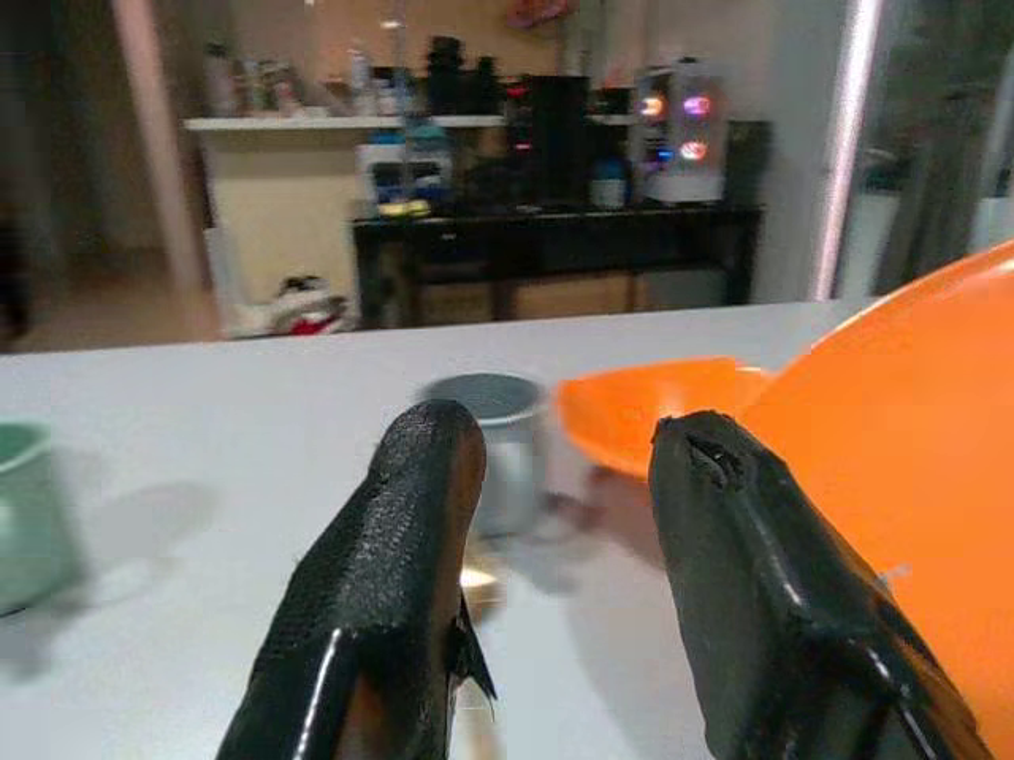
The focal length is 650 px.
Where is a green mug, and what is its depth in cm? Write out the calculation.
Location: (40, 562)
Edge pixels: (40, 426), (40, 597)
Size in the image = 597 - 426 = 171 px
True size ≈ 9.1 cm
Depth = focal length · true size / size in the image = 650 · 9.1 / 171 = 34.6 cm
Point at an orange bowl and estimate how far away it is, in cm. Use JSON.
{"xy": [610, 410], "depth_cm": 48.4}
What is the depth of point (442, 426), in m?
0.085
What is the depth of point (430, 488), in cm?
7.2
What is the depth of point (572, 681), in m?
0.283
